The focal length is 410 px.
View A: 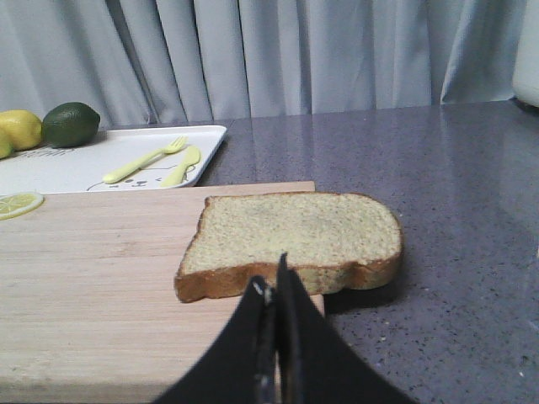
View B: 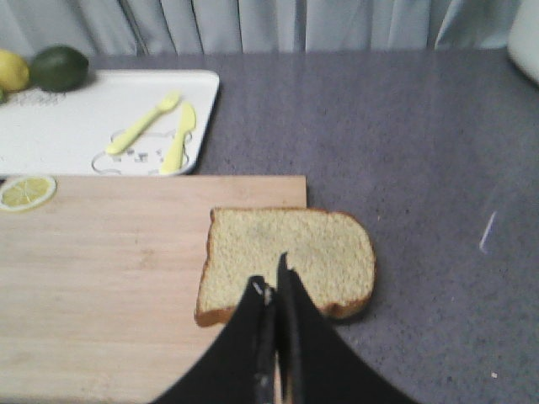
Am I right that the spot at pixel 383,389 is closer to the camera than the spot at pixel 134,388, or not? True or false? true
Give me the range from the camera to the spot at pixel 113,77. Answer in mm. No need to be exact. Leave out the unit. 662
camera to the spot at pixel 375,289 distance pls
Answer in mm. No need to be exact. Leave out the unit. 356
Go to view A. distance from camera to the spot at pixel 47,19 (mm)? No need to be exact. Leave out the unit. 714
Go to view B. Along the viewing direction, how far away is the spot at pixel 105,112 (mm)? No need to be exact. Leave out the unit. 586
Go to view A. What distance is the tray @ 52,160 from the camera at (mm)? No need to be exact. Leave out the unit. 589
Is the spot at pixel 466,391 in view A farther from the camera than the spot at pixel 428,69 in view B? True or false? false
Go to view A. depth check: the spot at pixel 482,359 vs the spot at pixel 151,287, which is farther spot at pixel 151,287
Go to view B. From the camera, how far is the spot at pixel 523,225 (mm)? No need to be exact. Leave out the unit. 402
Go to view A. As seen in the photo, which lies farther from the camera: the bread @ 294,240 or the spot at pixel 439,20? spot at pixel 439,20
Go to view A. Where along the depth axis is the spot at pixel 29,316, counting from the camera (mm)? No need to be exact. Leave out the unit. 246
